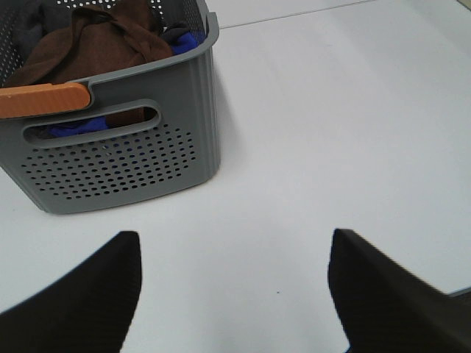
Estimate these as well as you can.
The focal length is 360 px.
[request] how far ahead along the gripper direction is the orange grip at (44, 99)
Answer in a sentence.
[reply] In the gripper's forward direction, the gap from the tips to the orange grip at (44, 99) measures 18.9 cm.
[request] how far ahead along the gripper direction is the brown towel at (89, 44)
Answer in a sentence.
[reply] In the gripper's forward direction, the gap from the tips to the brown towel at (89, 44) measures 39.3 cm.
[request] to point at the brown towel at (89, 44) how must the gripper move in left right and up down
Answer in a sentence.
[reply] Lining up the fingers on the brown towel at (89, 44) means moving them 18.0 cm left and 4.5 cm up.
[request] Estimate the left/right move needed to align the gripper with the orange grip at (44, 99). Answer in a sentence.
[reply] In the left-right direction, the orange grip at (44, 99) is displaced from the claw by 14.7 cm left.
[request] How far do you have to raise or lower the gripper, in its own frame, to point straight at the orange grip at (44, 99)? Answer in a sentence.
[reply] In the eye-in-hand camera, the up/down gap between the gripper's aim and the orange grip at (44, 99) is 1.5 cm up.
